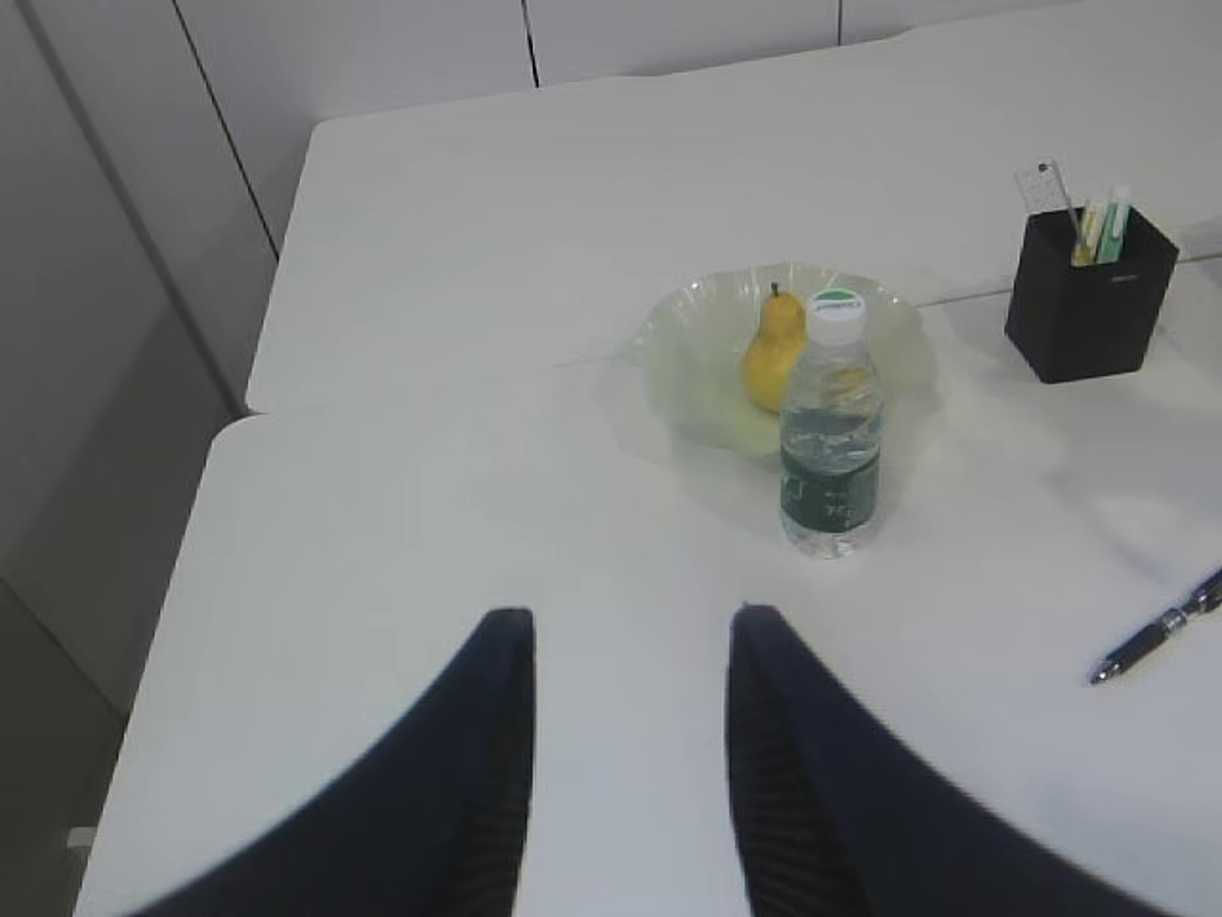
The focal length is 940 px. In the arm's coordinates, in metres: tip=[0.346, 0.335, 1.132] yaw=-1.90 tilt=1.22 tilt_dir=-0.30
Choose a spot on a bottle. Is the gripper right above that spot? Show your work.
Bottle: pixel (833, 392)
Spot straight below the gripper: below the image
Offset right in the image: about 0.101 m
Offset up in the image: about 0.338 m
Image right, in the arm's axes = (cos(yaw), sin(yaw)) = (cos(-1.90), sin(-1.90)) = (-0.323, -0.946)
Image up, in the arm's axes = (-sin(yaw), cos(yaw)) = (0.946, -0.323)
Move = offset right * image right + offset up * image up = 0.101 * (-0.323, -0.946) + 0.338 * (0.946, -0.323) = (0.287, -0.205) m
Goal = tip + move = (0.346, 0.335) + (0.287, -0.205) = (0.633, 0.130) m
Distance to move = sqrt(0.287^2 + (-0.205)^2) = 0.353 m
Lined up (within 0.02 m)? 0.353 >= 0.02, so no
